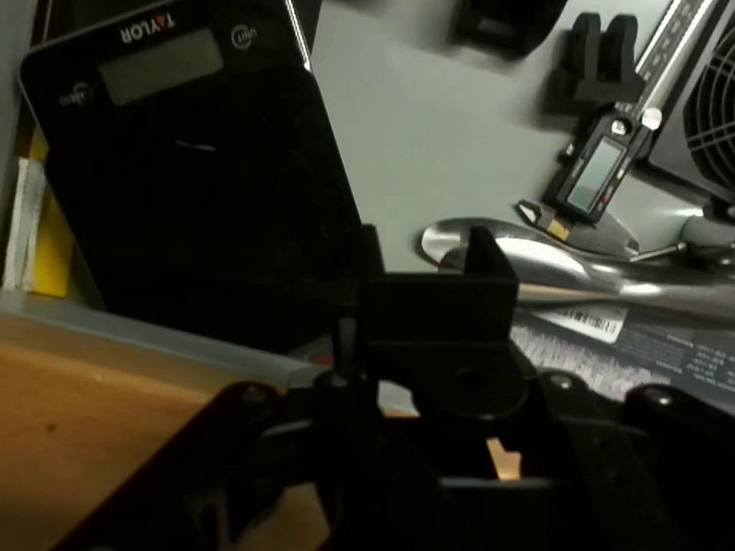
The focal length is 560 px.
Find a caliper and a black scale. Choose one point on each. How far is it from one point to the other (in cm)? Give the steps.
Caliper: pixel (597, 172), depth ≈ 30.9 cm
Black scale: pixel (191, 191), depth ≈ 30.4 cm
Difference across the image ≈ 22.2 cm
Depth difference = 30.9 - 30.4 = 0.5 cm
Total distance = √(difference across the image² + depth difference²) = √(22.2² + 0.5²) = 22.2 cm
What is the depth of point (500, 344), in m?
0.140
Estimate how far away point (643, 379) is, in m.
0.305
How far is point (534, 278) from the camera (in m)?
0.291
